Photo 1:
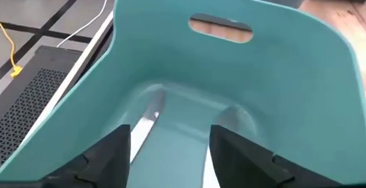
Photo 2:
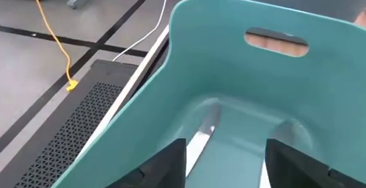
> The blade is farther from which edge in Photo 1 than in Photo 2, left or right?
right
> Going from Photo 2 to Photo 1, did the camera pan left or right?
right
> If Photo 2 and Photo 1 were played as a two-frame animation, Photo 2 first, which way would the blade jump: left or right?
left
